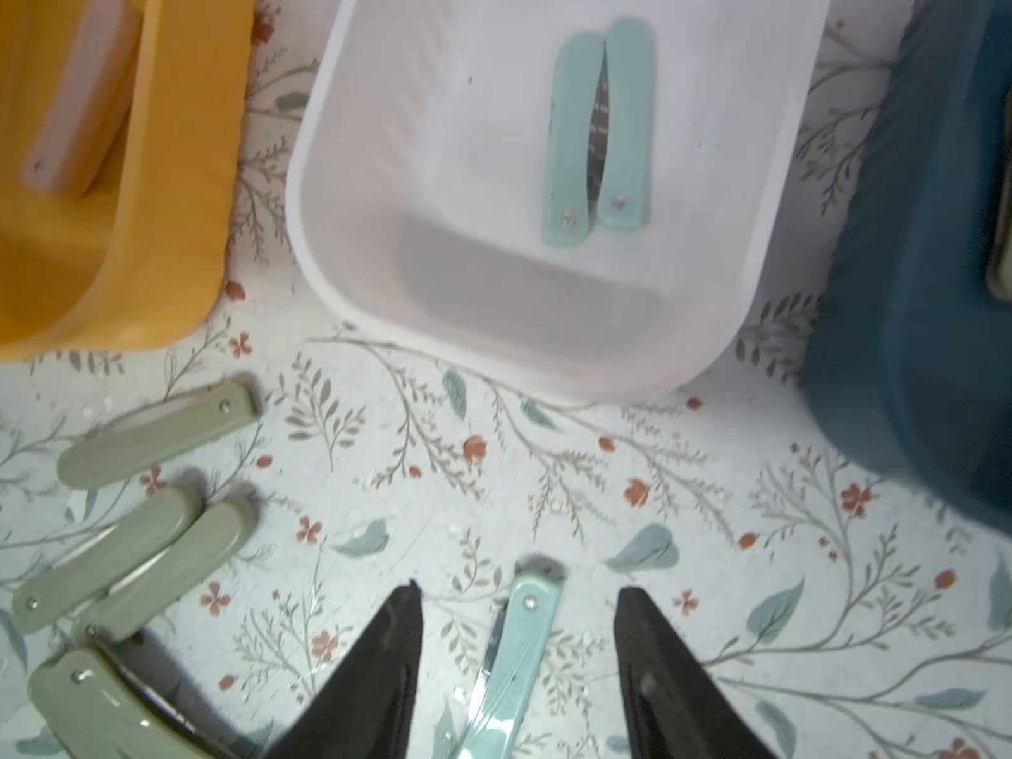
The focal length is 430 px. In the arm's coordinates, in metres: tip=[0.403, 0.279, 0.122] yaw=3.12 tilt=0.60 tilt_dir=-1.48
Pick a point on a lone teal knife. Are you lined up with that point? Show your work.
Lone teal knife: pixel (518, 656)
Spot straight below the gripper: (536, 520)
Offset right in the image ≈ -0.008 m
Offset up in the image ≈ -0.057 m
Image right, in the arm's axes = (cos(yaw), sin(yaw)) = (cos(3.12), sin(3.12)) = (-1.000, 0.022)
Image up, in the arm's axes = (-sin(yaw), cos(yaw)) = (-0.022, -1.000)
Move = offset right × image right + offset up × image up = -0.008 × (-1.000, 0.022) + (-0.057) × (-0.022, -1.000) = (0.009, 0.057) m
New position = tip + move = (0.403, 0.279) + (0.009, 0.057) = (0.412, 0.336) m
Length of the move = √(0.009² + 0.057²) = 0.058 m
Lined up (within 0.02 m)? 0.058 ≥ 0.02, so no
